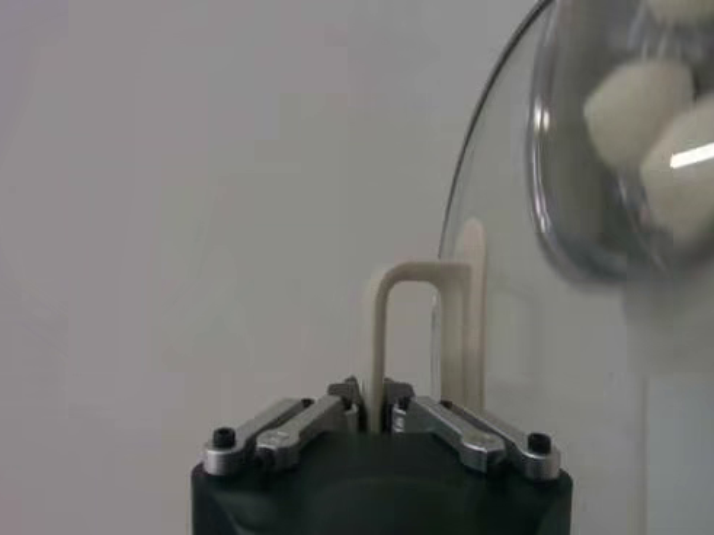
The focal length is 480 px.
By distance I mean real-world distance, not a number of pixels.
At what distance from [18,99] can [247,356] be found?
0.404m

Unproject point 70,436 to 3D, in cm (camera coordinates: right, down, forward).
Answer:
(-30.9, 18.3, 50.7)

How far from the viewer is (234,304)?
1.700 ft

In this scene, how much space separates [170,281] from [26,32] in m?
0.350

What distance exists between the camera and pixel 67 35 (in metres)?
0.559

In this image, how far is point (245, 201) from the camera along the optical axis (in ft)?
1.748

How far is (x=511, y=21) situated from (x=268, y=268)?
0.403 metres

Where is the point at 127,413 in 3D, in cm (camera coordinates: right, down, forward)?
(-24.7, 15.7, 50.6)

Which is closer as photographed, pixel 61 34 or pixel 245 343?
pixel 245 343

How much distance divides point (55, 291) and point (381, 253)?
0.363 meters

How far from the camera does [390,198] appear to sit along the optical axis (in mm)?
532

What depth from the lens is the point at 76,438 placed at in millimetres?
506

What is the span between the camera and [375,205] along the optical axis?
531 mm

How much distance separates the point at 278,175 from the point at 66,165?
24.5 cm

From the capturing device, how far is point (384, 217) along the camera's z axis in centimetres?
52.9

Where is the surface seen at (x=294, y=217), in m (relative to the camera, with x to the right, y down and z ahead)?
(-0.069, -0.055, 0.529)

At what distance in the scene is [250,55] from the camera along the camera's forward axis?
556 millimetres

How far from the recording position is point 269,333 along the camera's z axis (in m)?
0.513

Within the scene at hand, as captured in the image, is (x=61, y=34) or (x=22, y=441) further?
(x=61, y=34)

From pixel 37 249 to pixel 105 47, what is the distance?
0.249 m
